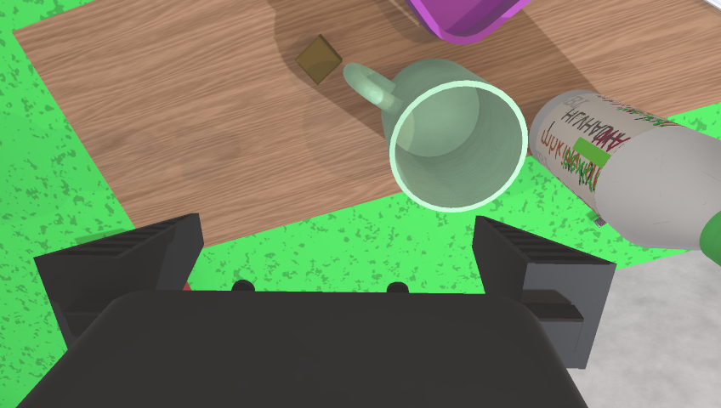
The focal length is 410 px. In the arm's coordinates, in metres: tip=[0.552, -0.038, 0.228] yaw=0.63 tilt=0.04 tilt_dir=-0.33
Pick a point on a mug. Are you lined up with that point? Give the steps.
Mug: at (445, 133)
Where the gripper would land: (349, 105)
Gap right in the image ≈ 0.075 m
Gap up in the image ≈ -0.020 m
Image right, in the arm's axes = (cos(yaw), sin(yaw)) = (cos(0.63), sin(0.63)) = (0.808, 0.589)
Image up, in the arm's axes = (-sin(yaw), cos(yaw)) = (-0.589, 0.808)
Move = gap right · image right + gap up · image up = 0.075 · (0.808, 0.589) + (-0.020) · (-0.589, 0.808) = (0.072, 0.028) m
Goal = tip + move = (0.552, -0.038) + (0.072, 0.028) = (0.624, -0.010) m
Length of the move = √(0.072² + 0.028²) = 0.077 m
Lined up (within 0.02 m)? 0.077 ≥ 0.02, so no
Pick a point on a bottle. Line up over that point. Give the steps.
Bottle: at (634, 170)
Where the gripper would land: (349, 105)
Gap right in the image ≈ 0.146 m
Gap up in the image ≈ -0.006 m
Image right, in the arm's axes = (cos(yaw), sin(yaw)) = (cos(0.63), sin(0.63)) = (0.808, 0.589)
Image up, in the arm's axes = (-sin(yaw), cos(yaw)) = (-0.589, 0.808)
Move = gap right · image right + gap up · image up = 0.146 · (0.808, 0.589) + (-0.006) · (-0.589, 0.808) = (0.122, 0.081) m
Goal = tip + move = (0.552, -0.038) + (0.122, 0.081) = (0.674, 0.043) m
Length of the move = √(0.122² + 0.081²) = 0.146 m
Already lined up (within 0.02 m)? 0.146 ≥ 0.02, so no
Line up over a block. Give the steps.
Block: at (319, 59)
Where the gripper would land: (349, 105)
Gap right in the image ≈ -0.019 m
Gap up in the image ≈ 0.036 m
Image right, in the arm's axes = (cos(yaw), sin(yaw)) = (cos(0.63), sin(0.63)) = (0.808, 0.589)
Image up, in the arm's axes = (-sin(yaw), cos(yaw)) = (-0.589, 0.808)
Move = gap right · image right + gap up · image up = -0.019 · (0.808, 0.589) + 0.036 · (-0.589, 0.808) = (-0.037, 0.018) m
Goal = tip + move = (0.552, -0.038) + (-0.037, 0.018) = (0.515, -0.020) m
Length of the move = √((-0.037)² + 0.018²) = 0.041 m
Already lined up (within 0.02 m)? 0.041 ≥ 0.02, so no
